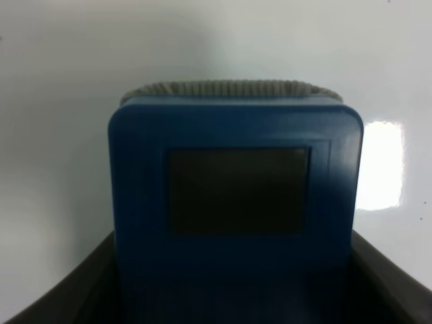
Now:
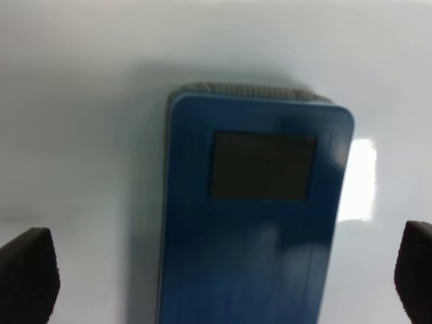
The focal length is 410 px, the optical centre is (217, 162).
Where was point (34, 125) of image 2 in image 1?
[66, 91]
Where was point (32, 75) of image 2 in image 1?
[61, 47]
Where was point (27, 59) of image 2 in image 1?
[57, 33]
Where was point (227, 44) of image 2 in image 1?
[231, 10]
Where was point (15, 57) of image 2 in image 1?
[47, 32]
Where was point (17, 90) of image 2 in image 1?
[50, 61]
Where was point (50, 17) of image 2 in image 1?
out of view
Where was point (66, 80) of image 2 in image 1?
[91, 50]
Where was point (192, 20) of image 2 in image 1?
out of view
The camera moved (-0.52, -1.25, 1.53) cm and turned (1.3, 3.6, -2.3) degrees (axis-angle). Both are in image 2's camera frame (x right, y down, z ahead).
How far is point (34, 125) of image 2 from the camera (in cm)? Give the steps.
Same point in image 1: (66, 91)
Lens distortion: small
Corrected for the turn = (66, 91) rotated by (-1.3, -3.6, 2.3) degrees = (40, 92)
Disparity in y = 92 − 125 = -33 px
Pixels from centre = 92 − 162 = -70 px
Depth = (focal length × move down − pixels from centre × move ahead) ÷ disparity = (410 × (-1.25) − (-70) × 1.53) ÷ (-33) = (-512.5 − (-107.1)) ÷ (-33) = -405.4 ÷ (-33) = 12.3 cm
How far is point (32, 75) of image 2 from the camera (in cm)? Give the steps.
Same point in image 1: (61, 47)
Lens distortion: small
Corrected for the turn = (61, 47) rotated by (-1.3, -3.6, 2.3) degrees = (37, 47)
Disparity in y = 47 − 75 = -28 px
Pixels from centre = 47 − 162 = -115 px
Depth = (focal length × move down − pixels from centre × move ahead) ÷ disparity = (410 × (-1.25) − (-115) × 1.53) ÷ (-28) = (-512.5 − (-175.95)) ÷ (-28) = -336.55 ÷ (-28) = 12.0 cm
